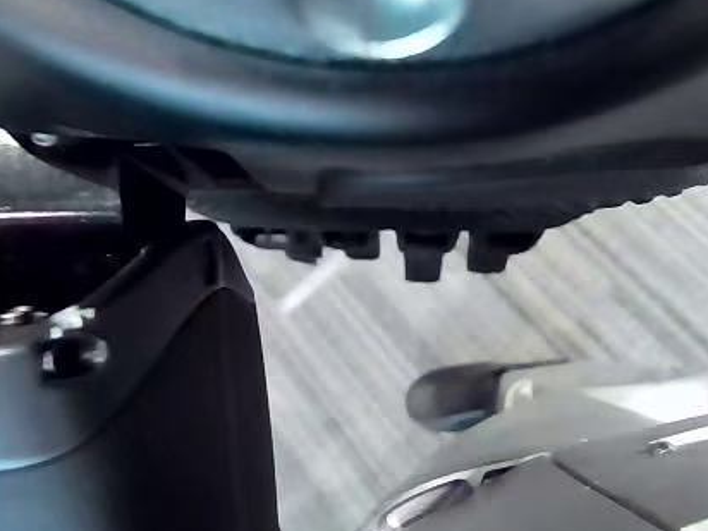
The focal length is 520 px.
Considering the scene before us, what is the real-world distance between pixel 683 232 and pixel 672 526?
0.60m

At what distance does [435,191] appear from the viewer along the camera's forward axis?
6.7cm

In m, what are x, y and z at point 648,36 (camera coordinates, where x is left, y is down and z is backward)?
(-0.029, -0.022, -0.053)

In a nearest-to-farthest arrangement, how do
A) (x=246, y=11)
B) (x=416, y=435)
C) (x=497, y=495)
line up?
1. (x=246, y=11)
2. (x=497, y=495)
3. (x=416, y=435)

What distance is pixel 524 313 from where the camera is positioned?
58.1 centimetres

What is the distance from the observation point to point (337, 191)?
6.6 cm

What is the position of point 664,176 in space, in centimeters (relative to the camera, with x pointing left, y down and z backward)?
(-4.0, -1.2, -6.9)

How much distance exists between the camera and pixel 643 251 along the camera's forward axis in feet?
1.90

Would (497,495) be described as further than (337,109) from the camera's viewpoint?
Yes

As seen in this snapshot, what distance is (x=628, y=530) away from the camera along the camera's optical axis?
7.2cm

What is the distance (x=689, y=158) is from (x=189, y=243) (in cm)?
6.3

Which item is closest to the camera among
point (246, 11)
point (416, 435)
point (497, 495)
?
point (246, 11)

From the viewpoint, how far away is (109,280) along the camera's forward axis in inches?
2.12

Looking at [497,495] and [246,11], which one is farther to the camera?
[497,495]

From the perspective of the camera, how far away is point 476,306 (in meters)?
0.60

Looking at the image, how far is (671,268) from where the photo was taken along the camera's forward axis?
56.9 centimetres

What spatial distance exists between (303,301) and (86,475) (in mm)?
621

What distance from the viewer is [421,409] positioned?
0.58 meters

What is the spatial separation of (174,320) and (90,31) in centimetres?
2.9

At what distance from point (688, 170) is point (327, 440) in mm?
584

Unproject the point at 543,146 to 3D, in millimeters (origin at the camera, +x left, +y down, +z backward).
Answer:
(-22, -13, -60)

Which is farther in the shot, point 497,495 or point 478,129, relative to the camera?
point 497,495

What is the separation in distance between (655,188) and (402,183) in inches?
1.41
